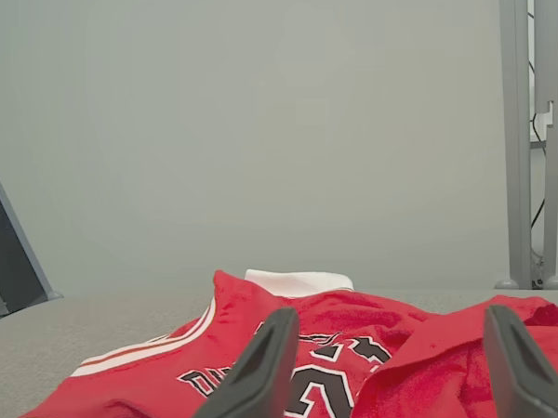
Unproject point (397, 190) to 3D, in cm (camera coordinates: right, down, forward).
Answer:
(17.9, -3.0, 69.5)

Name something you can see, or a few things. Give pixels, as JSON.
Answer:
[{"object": "garment", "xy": [422, 411]}]

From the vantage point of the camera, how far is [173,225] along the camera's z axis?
0.90 metres

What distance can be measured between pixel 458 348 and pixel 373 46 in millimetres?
500

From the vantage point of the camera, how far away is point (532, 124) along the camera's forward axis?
596 mm

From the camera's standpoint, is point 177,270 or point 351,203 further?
point 177,270

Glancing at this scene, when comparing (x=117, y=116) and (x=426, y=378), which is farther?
(x=117, y=116)

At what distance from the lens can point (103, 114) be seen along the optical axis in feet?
2.90

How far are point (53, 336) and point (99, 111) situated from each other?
0.47 meters

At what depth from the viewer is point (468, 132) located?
0.63m

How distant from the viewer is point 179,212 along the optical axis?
88.6 cm

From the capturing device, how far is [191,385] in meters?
0.29

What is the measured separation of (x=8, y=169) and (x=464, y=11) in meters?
0.88

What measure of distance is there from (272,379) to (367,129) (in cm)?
63.8

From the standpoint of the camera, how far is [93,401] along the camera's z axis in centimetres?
28.6

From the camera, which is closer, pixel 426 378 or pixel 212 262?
pixel 426 378

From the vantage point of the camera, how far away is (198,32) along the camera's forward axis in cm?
76.1

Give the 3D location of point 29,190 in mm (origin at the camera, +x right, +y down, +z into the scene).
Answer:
(-471, -28, 1024)
